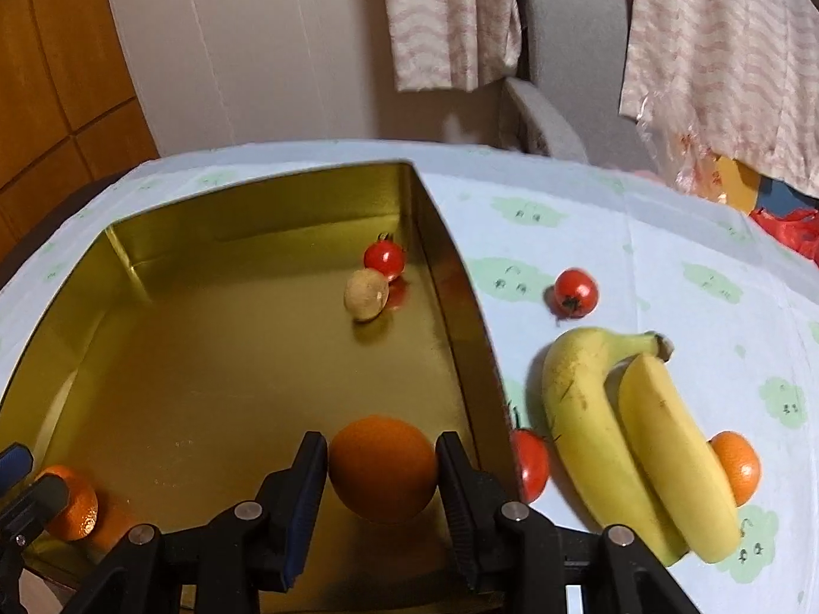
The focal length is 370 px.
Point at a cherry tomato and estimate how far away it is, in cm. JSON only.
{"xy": [385, 259], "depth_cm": 21.7}
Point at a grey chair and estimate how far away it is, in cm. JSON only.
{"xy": [572, 84], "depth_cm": 61.3}
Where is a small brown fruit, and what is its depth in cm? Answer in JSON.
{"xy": [366, 302], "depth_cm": 20.0}
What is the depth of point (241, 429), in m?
0.173
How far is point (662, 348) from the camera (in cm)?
15.7
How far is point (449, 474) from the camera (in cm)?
9.6
